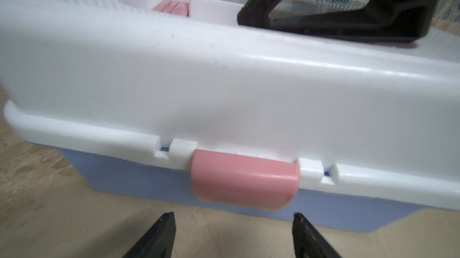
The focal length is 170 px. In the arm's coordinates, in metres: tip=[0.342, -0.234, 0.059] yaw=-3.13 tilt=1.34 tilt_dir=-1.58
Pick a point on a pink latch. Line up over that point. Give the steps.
Pink latch: at (244, 182)
Going straight down, the gripper lands at: (231, 223)
Gap right in the image ≈ 0.003 m
Gap up in the image ≈ 0.004 m
Image right, in the arm's axes = (cos(yaw), sin(yaw)) = (cos(-3.13), sin(-3.13)) = (-1.000, -0.012)
Image up, in the arm's axes = (-sin(yaw), cos(yaw)) = (0.012, -1.000)
Move = gap right × image right + gap up × image up = 0.003 × (-1.000, -0.012) + 0.004 × (0.012, -1.000) = (-0.003, -0.004) m
Target = tip + move = (0.342, -0.234) + (-0.003, -0.004) = (0.339, -0.238) m
Distance to move = √((-0.003)² + (-0.004)²) = 0.005 m
Lined up to begin with (within 0.02 m)? 0.005 < 0.02, so yes
